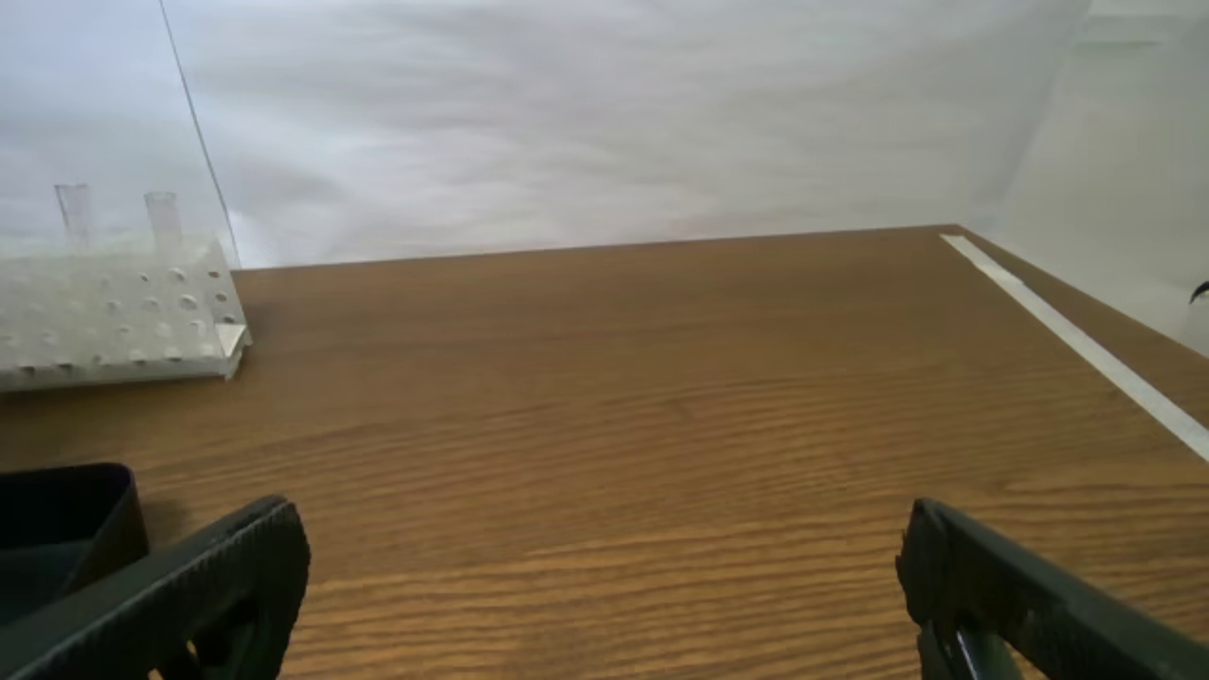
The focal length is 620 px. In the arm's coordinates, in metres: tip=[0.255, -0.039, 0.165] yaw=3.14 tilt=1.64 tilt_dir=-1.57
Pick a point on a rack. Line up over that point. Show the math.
Rack: pixel (114, 310)
Where the gripper would land: below the image
Offset right in the image ≈ -0.339 m
Offset up in the image ≈ 0.264 m
Image right, in the arm's axes = (cos(yaw), sin(yaw)) = (cos(3.14), sin(3.14)) = (-1.000, 0.002)
Image up, in the arm's axes = (-sin(yaw), cos(yaw)) = (-0.002, -1.000)
Move = offset right × image right + offset up × image up = -0.339 × (-1.000, 0.002) + 0.264 × (-0.002, -1.000) = (0.338, -0.265) m
Target = tip + move = (0.255, -0.039) + (0.338, -0.265) = (0.593, -0.304) m
Length of the move = √(0.338² + (-0.265)²) = 0.429 m
Lined up to begin with (within 0.02 m)? 0.429 ≥ 0.02, so no
